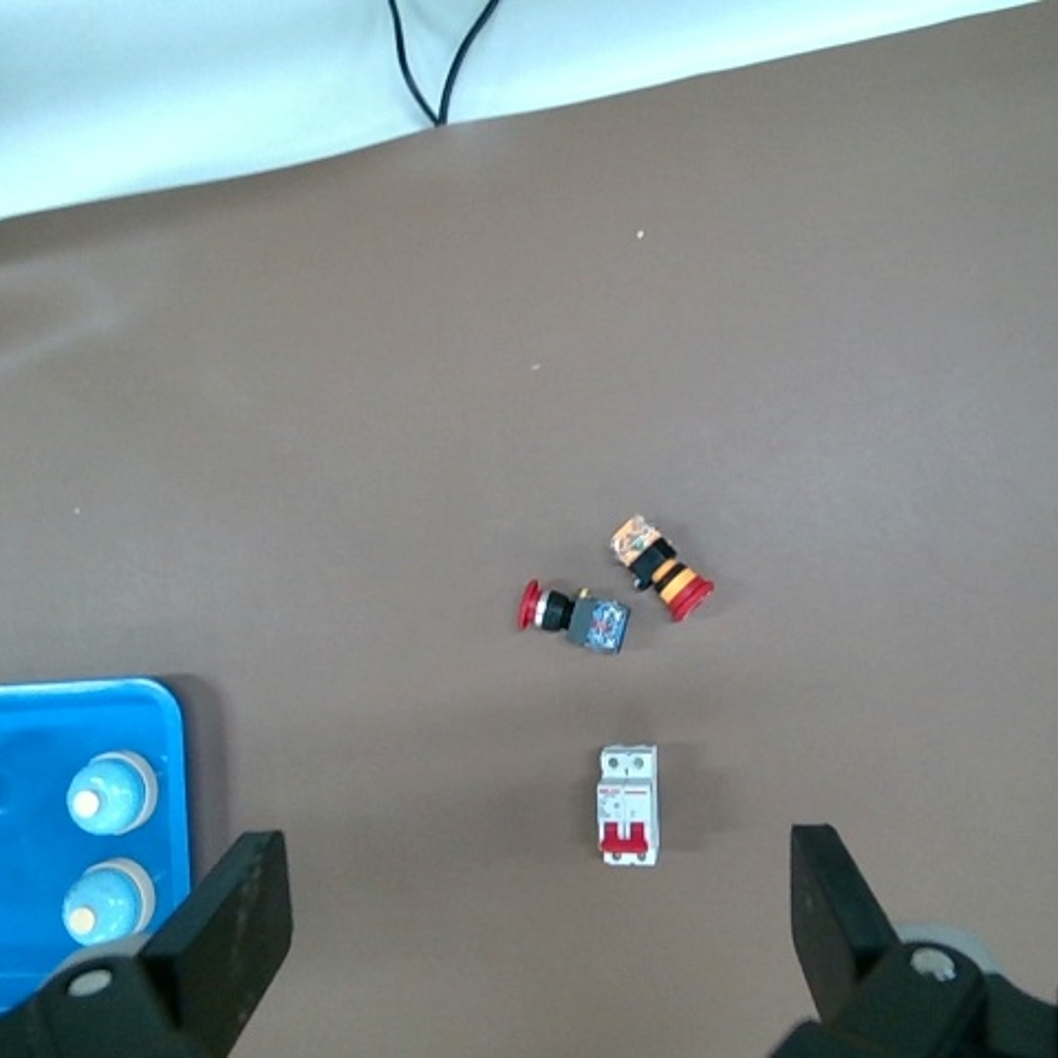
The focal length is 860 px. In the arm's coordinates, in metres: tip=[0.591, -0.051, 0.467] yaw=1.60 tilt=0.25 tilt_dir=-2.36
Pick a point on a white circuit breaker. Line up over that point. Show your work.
White circuit breaker: pixel (627, 794)
Going straight down, the gripper lands at: (684, 651)
Gap right in the picture ≈ -0.036 m
Gap up in the picture ≈ -0.090 m
Picture right, in the arm's axes = (cos(yaw), sin(yaw)) = (cos(1.60), sin(1.60)) = (-0.029, 1.000)
Picture up, in the arm's axes = (-sin(yaw), cos(yaw)) = (-1.000, -0.029)
Move = gap right × picture right + gap up × picture up = -0.036 × (-0.029, 1.000) + (-0.090) × (-1.000, -0.029) = (0.091, -0.033) m
New position = tip + move = (0.591, -0.051) + (0.091, -0.033) = (0.682, -0.084) m
Distance to move = √(0.091² + (-0.033)²) = 0.097 m
Lined up already (within 0.02 m)? 0.097 ≥ 0.02, so no
